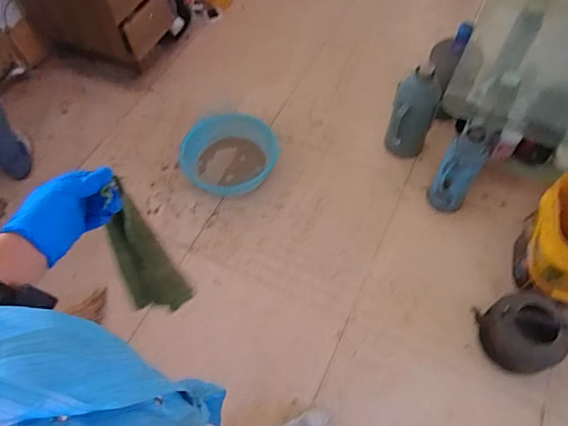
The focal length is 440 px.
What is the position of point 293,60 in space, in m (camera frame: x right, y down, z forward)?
(0.047, -0.755, 2.188)

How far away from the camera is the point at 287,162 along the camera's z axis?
1.79m

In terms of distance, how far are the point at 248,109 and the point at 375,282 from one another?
94.1cm

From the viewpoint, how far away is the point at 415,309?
1.48 m

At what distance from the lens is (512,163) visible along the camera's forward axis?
1.75 metres

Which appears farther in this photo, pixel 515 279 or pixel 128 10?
pixel 128 10

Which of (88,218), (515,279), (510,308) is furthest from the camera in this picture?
(515,279)

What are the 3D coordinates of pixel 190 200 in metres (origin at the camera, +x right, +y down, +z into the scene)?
(-0.363, -0.050, 1.718)

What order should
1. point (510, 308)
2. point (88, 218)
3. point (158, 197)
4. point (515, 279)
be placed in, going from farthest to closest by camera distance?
point (158, 197) → point (515, 279) → point (510, 308) → point (88, 218)

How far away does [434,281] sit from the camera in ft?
5.00

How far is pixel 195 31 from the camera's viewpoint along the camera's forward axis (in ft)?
7.93

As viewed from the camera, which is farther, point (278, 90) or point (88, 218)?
point (278, 90)

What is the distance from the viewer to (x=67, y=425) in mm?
212

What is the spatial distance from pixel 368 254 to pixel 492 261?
0.44m

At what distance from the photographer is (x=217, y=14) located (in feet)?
7.50

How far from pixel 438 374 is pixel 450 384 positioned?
0.139ft

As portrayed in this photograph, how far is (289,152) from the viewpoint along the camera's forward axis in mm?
1825

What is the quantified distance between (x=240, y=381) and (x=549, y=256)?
3.341ft

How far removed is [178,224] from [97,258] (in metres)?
0.92

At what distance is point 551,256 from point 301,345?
31.98 inches

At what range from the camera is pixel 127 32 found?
1.85 meters

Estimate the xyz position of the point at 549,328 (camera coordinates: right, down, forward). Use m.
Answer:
(0.722, 0.314, 1.199)

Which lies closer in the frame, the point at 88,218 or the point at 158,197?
the point at 88,218
